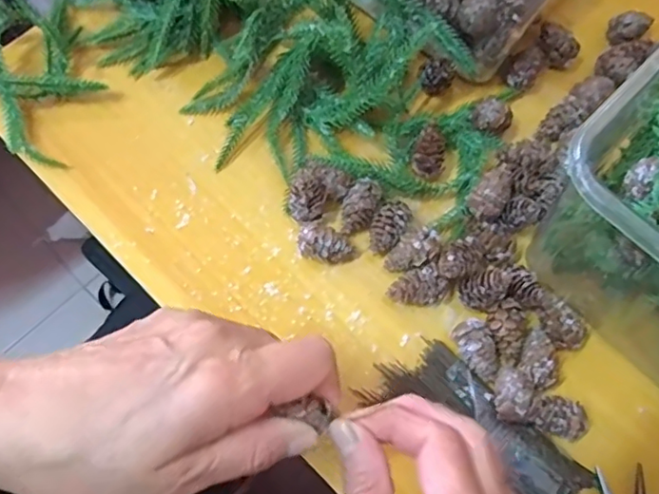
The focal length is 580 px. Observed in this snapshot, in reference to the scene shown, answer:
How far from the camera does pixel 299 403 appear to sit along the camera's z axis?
234mm

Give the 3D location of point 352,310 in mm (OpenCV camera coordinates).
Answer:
(14, 40, 364)

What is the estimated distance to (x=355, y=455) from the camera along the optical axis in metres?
0.232

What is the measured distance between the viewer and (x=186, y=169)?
390mm

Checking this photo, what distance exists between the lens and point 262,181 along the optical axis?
1.278ft

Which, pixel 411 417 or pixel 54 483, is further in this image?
pixel 411 417

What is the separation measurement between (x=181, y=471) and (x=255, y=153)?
241 millimetres

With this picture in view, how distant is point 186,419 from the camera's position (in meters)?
0.203

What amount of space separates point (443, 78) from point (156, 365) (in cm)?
27.8

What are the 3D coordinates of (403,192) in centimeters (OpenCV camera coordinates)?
(4.9, -3.6, 38.6)

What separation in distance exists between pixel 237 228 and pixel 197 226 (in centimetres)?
2.6

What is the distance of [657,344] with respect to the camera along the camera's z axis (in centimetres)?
35.1

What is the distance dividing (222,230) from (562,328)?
0.218 meters

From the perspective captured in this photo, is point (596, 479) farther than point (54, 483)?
Yes

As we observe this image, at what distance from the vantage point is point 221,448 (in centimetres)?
21.4

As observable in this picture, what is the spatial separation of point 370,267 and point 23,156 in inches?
9.62

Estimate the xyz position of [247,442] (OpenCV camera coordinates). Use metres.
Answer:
(-0.031, 0.074, 0.219)

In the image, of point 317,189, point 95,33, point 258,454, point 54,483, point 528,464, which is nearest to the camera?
point 54,483

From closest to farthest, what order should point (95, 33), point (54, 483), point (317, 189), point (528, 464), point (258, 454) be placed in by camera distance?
point (54, 483) < point (258, 454) < point (528, 464) < point (317, 189) < point (95, 33)

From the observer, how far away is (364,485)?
0.225 meters

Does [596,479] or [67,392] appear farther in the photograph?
[596,479]

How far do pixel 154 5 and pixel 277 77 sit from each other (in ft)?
0.345

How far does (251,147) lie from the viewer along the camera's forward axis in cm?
40.0
